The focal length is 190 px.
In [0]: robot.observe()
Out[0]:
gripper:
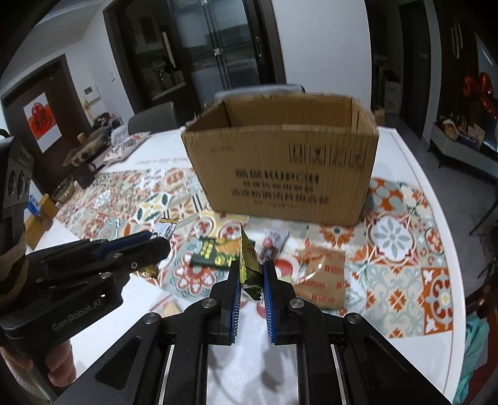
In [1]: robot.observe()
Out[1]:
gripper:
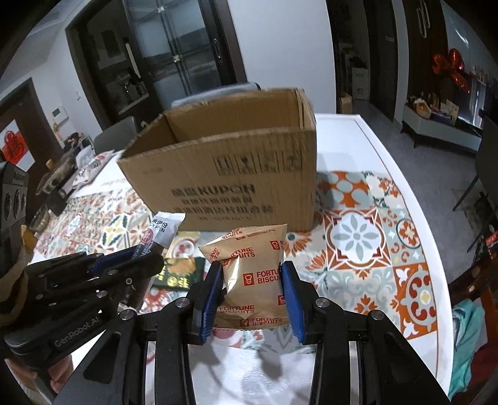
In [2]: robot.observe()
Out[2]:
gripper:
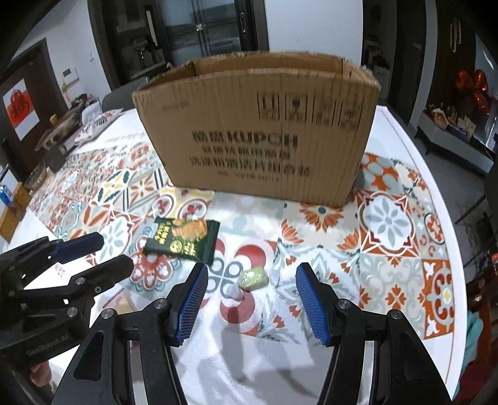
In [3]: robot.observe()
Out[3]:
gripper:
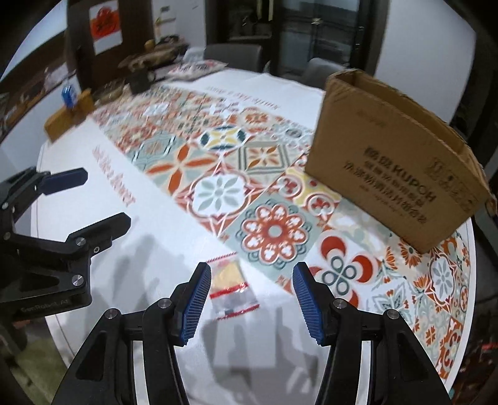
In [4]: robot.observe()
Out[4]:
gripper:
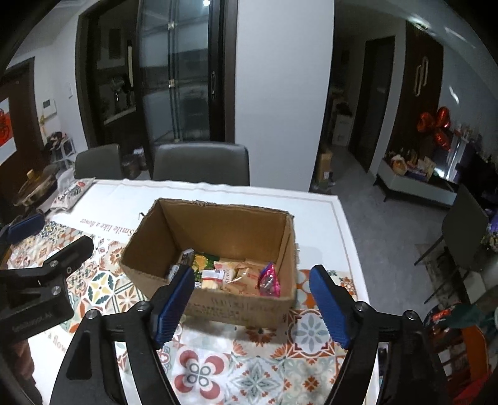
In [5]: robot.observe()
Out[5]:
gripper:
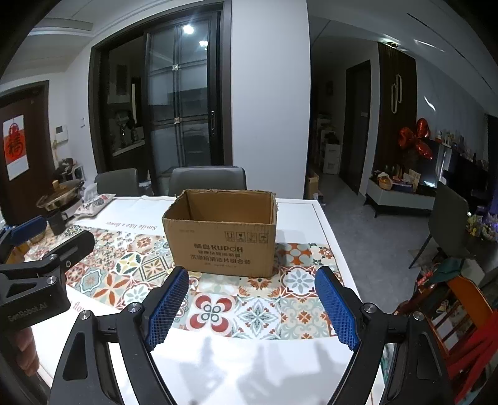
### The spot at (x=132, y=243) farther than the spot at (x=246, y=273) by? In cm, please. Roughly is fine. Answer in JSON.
{"value_cm": 10}

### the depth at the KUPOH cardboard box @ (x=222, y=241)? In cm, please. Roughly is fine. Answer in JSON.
{"value_cm": 37}

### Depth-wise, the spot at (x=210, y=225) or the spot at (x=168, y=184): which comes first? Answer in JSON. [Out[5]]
{"value": "spot at (x=210, y=225)"}

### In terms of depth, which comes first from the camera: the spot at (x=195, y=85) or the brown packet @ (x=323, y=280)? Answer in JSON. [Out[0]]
{"value": "brown packet @ (x=323, y=280)"}

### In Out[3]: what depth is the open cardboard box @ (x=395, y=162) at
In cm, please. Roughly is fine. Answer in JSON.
{"value_cm": 16}

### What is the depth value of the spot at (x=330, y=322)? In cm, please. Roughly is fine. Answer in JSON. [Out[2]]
{"value_cm": 7}

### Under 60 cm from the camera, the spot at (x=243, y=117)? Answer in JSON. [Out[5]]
{"value": false}

